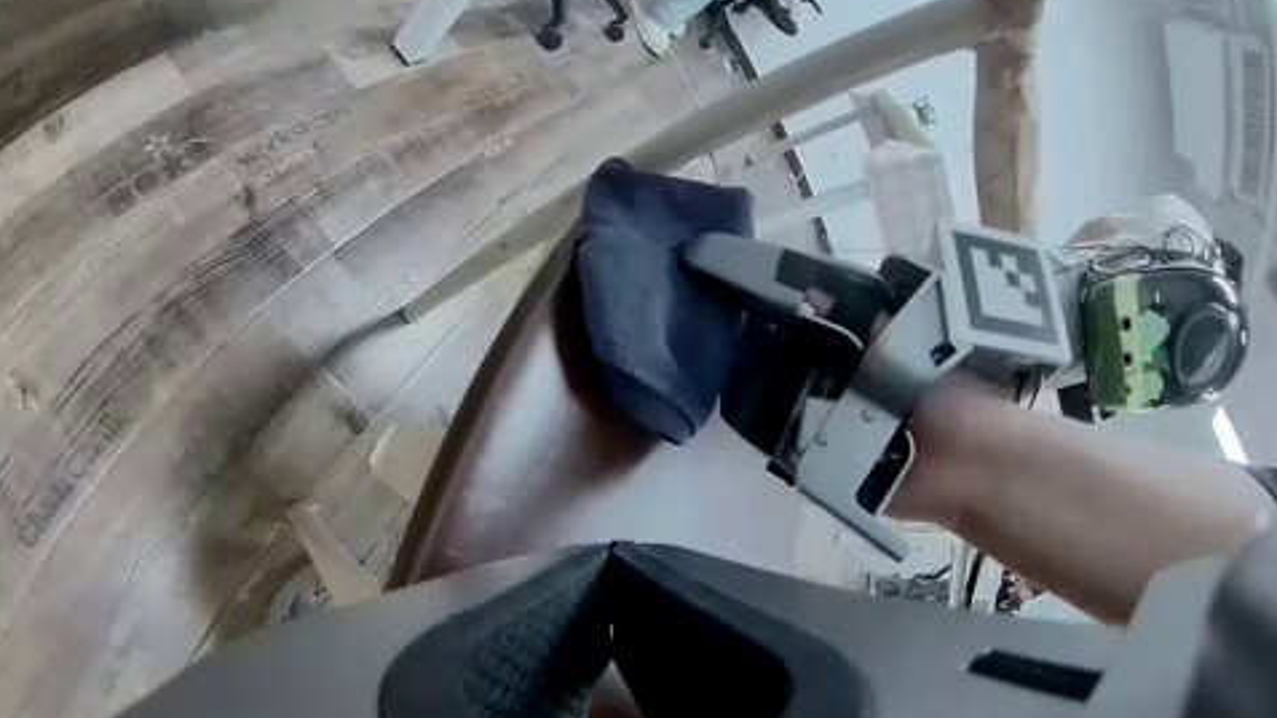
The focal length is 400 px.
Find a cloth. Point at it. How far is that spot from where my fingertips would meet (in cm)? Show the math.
Where the fingertips would meet: pixel (634, 543), depth ≈ 11.0 cm
Cloth: pixel (662, 341), depth ≈ 21.3 cm
Forward = object depth − fingertip depth = 21.3 − 11.0 = 10.3 cm
Right of the fingertips ≈ 2.2 cm
Down from the fingertips ≈ -6.2 cm
Distance = √(forward² + right² + down²) = √(10.3² + 2.2² + (-6.2)²) = 12.2 cm
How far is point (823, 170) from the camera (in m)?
2.534
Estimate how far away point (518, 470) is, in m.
0.162
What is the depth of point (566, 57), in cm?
90.9
